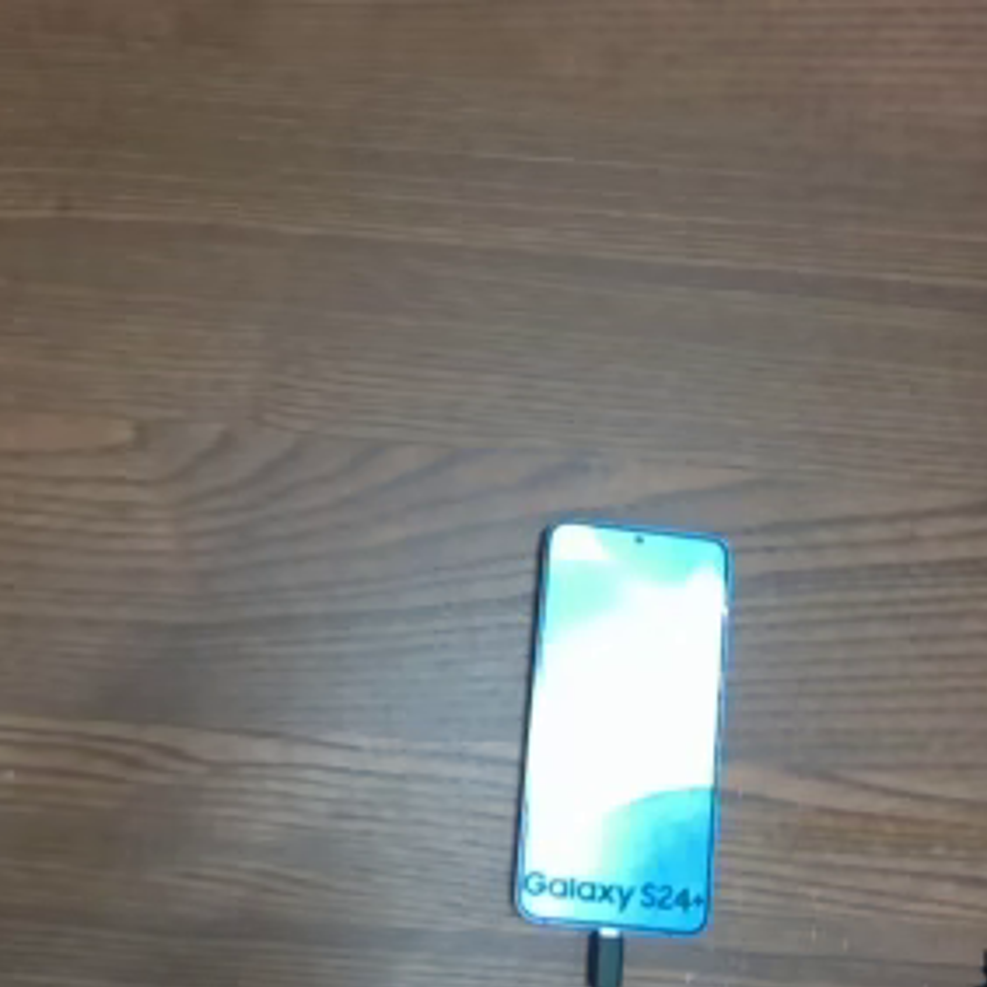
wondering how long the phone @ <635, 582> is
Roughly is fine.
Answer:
Around 15 centimetres
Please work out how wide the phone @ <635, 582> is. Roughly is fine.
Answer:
Around 7 centimetres
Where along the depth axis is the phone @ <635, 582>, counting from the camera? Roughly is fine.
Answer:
Around 45 centimetres
